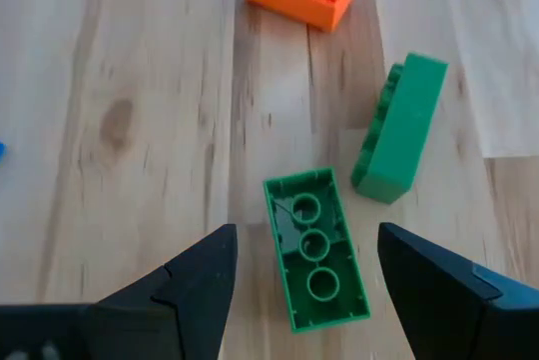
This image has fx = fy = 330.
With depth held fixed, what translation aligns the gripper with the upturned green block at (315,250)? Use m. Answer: right 0.004 meters and down 0.019 meters
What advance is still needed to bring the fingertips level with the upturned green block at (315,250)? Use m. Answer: 0.022 meters
